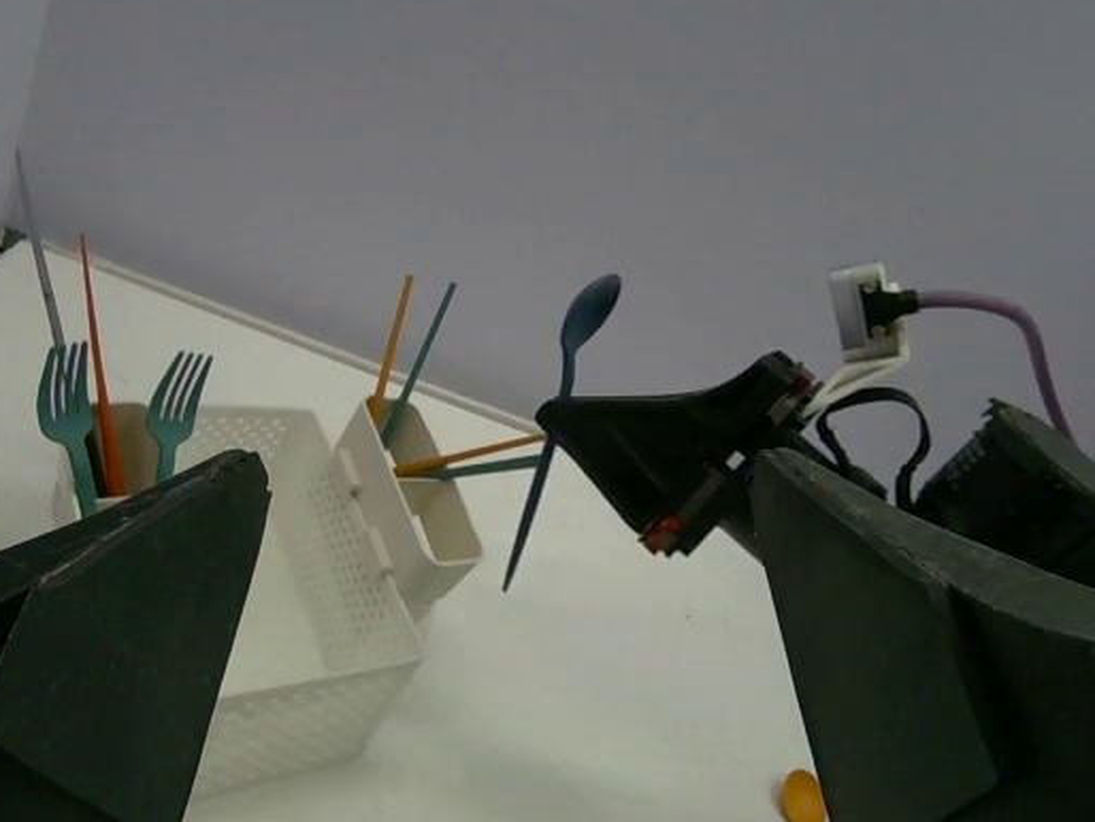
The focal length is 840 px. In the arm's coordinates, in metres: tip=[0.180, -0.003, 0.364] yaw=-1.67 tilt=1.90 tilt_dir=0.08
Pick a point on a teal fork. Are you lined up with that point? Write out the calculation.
Teal fork: pixel (171, 420)
Going straight down, the gripper lands: below the image
Error right in the image ≈ -0.092 m
Error up in the image ≈ 0.205 m
Image right, in the arm's axes = (cos(yaw), sin(yaw)) = (cos(-1.67), sin(-1.67)) = (-0.099, -0.995)
Image up, in the arm's axes = (-sin(yaw), cos(yaw)) = (0.995, -0.099)
Move = error right × image right + error up × image up = -0.092 × (-0.099, -0.995) + 0.205 × (0.995, -0.099) = (0.213, 0.071) m
Target = tip + move = (0.180, -0.003) + (0.213, 0.071) = (0.393, 0.068) m
Distance to move = √(0.213² + 0.071²) = 0.225 m
Lined up (within 0.02 m)? 0.225 ≥ 0.02, so no
